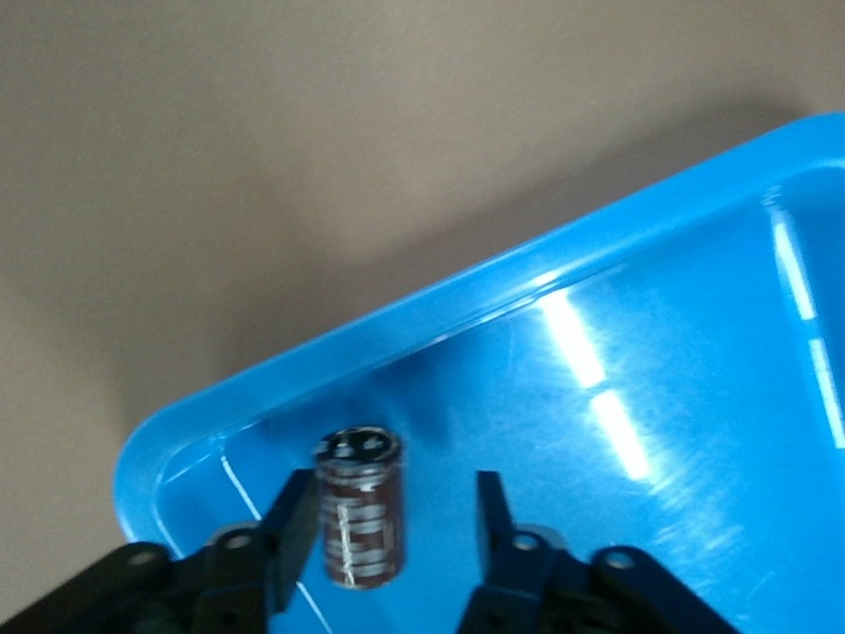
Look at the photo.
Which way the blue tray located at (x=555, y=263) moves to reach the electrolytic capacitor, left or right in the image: left.
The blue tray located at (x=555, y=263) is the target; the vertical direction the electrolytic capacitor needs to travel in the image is up.
